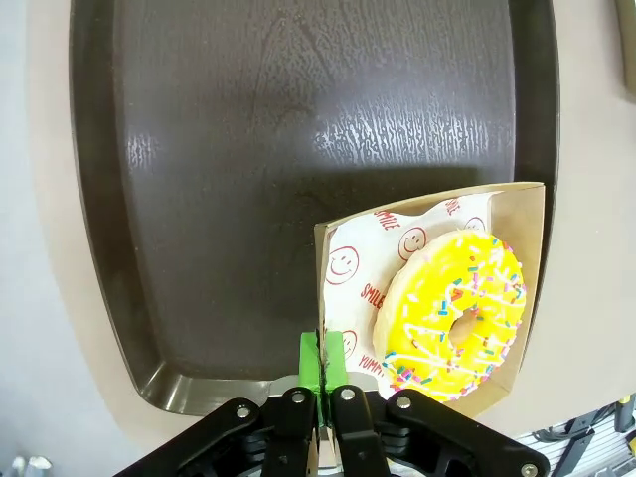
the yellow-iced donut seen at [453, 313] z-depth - 16.7 centimeters
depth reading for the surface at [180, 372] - 25.7 centimeters
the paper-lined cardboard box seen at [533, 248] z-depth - 18.0 centimeters
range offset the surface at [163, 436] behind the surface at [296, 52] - 10.5 centimeters
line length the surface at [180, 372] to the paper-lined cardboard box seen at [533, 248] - 26.2 centimeters
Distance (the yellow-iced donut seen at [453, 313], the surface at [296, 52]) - 16.3 centimeters
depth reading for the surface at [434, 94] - 18.9 centimeters
